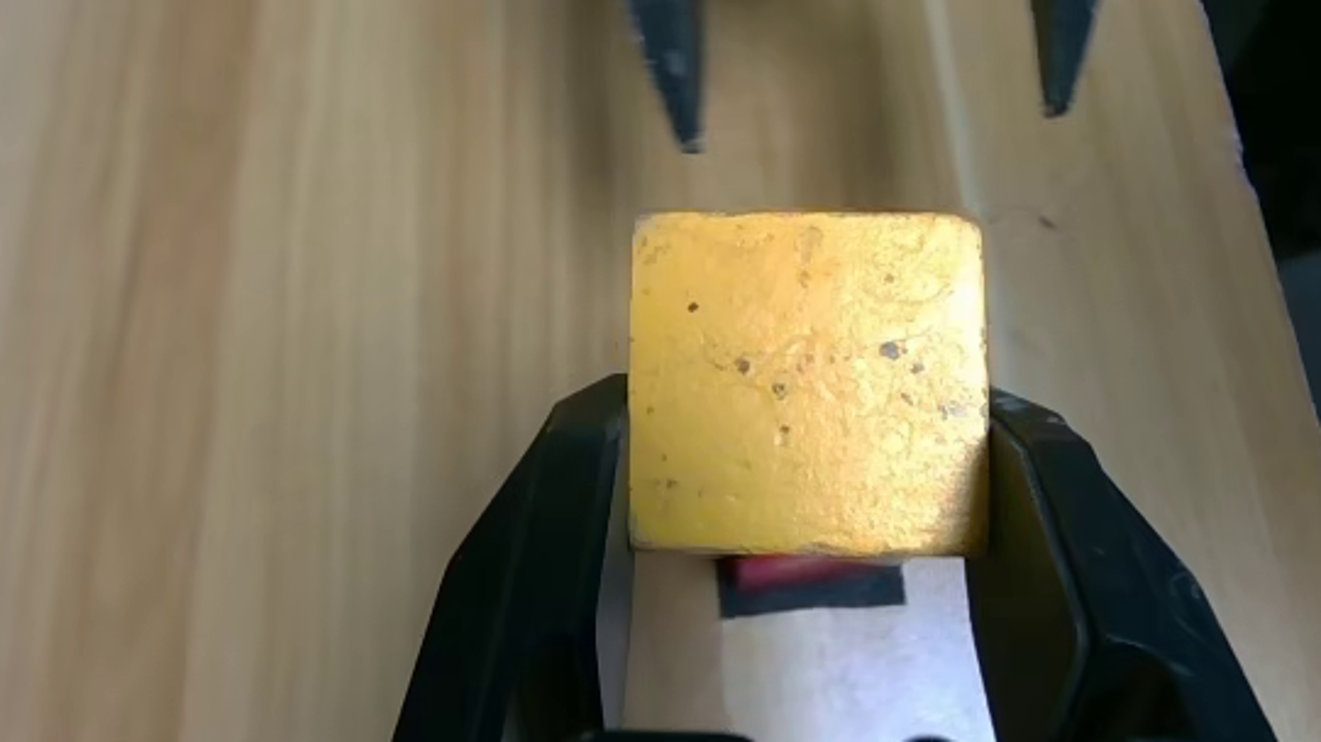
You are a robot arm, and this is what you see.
A gripper closing on the yellow block at pixel [809, 381] needs an opening of about 0.040 m.
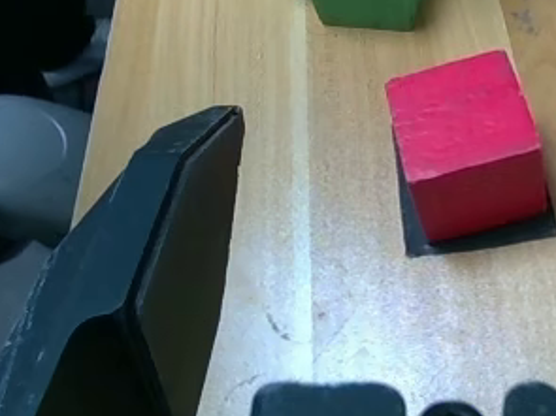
A gripper closing on the red block at pixel [466, 132] needs an opening of about 0.041 m.
